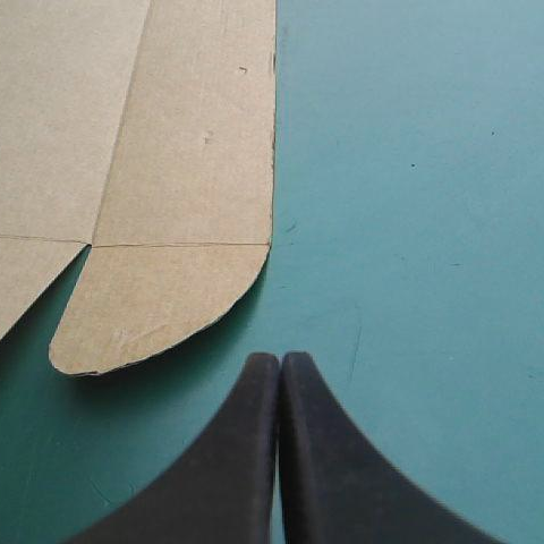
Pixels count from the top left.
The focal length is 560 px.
Counting only the direction the gripper points, the cover at x=194, y=147 is ahead of the jaw tips by twenty-four centimetres.
Lining up the fingers on the cover at x=194, y=147 means moving them five centimetres left and one centimetre up.
